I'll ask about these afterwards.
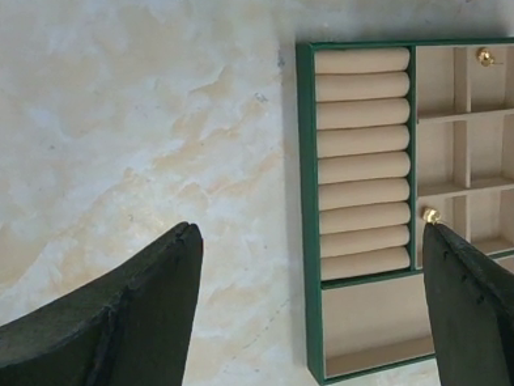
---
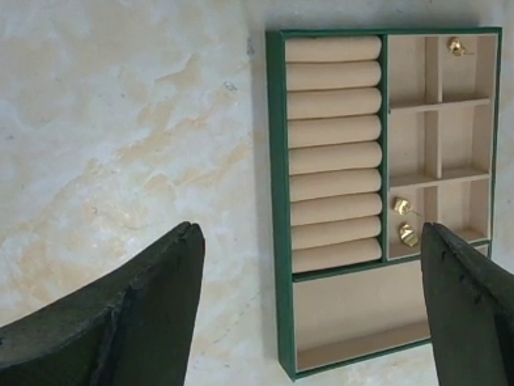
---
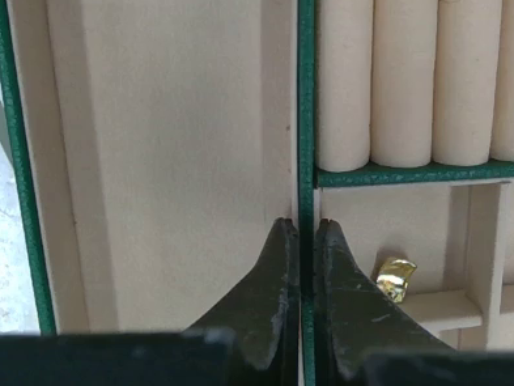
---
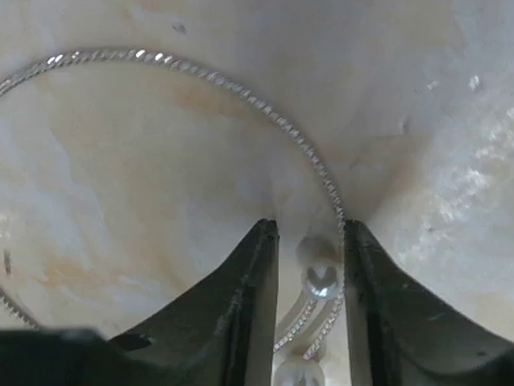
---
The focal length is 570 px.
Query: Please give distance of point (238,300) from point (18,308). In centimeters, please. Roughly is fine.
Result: 12 centimeters
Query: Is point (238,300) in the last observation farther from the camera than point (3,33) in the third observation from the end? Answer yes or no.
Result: no
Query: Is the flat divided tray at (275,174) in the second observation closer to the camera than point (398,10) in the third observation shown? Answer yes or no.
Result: no
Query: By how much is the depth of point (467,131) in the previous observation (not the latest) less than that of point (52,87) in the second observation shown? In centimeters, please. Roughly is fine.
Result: 16 centimeters
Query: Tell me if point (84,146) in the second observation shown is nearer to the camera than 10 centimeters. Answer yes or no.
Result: no
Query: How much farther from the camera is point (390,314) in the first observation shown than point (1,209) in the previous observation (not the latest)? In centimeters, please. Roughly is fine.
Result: 16 centimeters
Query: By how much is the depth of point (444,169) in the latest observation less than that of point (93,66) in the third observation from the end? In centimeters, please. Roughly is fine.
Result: 17 centimeters
